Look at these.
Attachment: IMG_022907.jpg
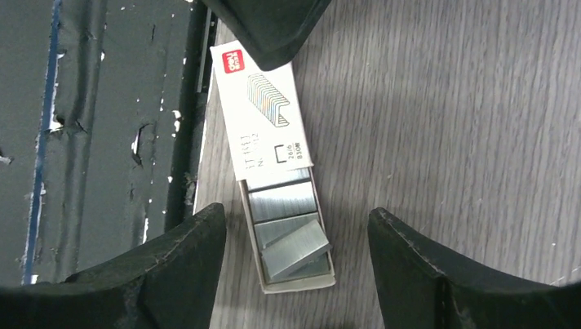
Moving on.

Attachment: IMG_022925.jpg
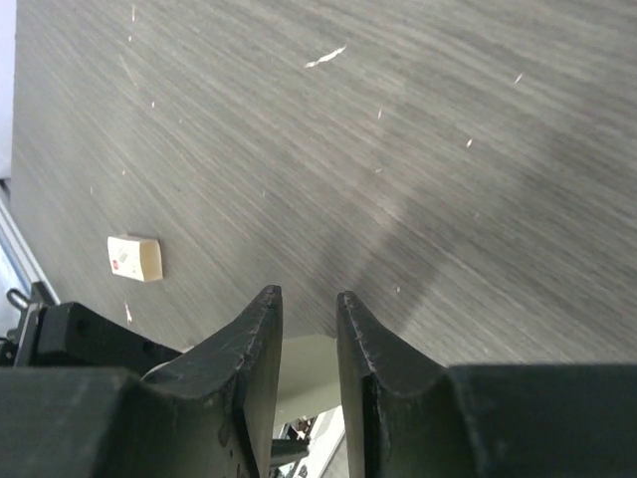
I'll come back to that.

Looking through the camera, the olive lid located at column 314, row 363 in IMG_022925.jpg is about 7.7 inches away.
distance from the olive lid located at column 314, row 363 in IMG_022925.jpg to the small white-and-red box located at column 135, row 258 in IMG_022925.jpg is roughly 7.5 inches
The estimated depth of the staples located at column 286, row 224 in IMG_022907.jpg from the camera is 5.7 inches.
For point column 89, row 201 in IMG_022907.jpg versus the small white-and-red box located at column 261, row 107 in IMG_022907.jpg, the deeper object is point column 89, row 201 in IMG_022907.jpg.
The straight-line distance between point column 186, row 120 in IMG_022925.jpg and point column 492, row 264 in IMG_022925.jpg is 8.4 inches.
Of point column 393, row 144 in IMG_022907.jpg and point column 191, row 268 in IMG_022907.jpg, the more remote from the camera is point column 393, row 144 in IMG_022907.jpg.
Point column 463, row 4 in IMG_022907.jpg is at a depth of 5.8 inches.
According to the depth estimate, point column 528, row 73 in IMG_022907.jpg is 5.7 inches from the camera.
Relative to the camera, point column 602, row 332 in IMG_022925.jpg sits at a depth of 5.7 inches.
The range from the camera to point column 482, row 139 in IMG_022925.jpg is 6.4 inches.
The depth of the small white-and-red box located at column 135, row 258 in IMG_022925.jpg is 12.7 inches.
